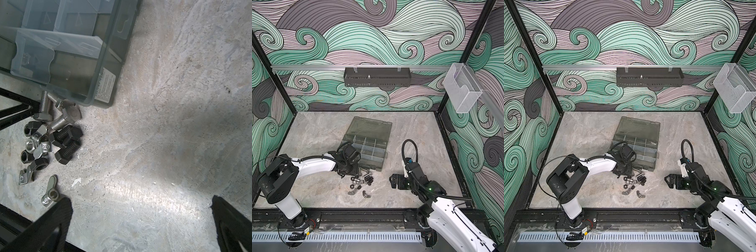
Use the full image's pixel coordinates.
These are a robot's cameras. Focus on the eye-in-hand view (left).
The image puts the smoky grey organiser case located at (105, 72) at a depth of 0.166 m.
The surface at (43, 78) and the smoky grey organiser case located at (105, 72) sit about 0.146 m from each other.
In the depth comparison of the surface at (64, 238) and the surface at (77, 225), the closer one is the surface at (64, 238).
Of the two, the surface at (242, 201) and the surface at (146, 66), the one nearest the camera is the surface at (242, 201).
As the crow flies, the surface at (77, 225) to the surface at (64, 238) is 0.149 m.
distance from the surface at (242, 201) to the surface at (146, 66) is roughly 0.172 m
